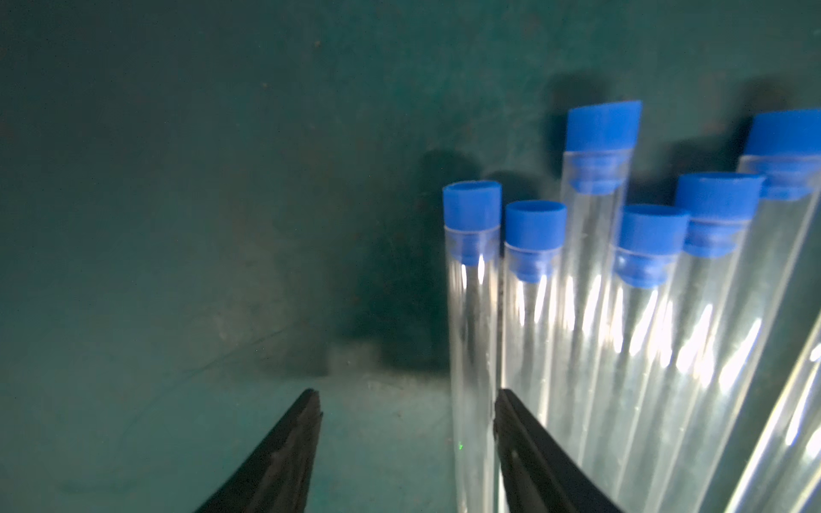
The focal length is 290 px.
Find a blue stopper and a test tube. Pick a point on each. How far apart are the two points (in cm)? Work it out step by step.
Blue stopper: at (654, 227), depth ≈ 7.1 cm
Test tube: at (471, 200), depth ≈ 7.5 cm
Gap in the image plane ≈ 4.5 cm
Depth gap = 7.5 − 7.1 = 0.4 cm
Total distance = √(gap in the image plane² + depth gap²) = √(4.5² + 0.4²) = 4.5 cm
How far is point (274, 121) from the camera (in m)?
0.078
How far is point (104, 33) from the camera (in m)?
0.073
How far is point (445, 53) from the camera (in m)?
0.072
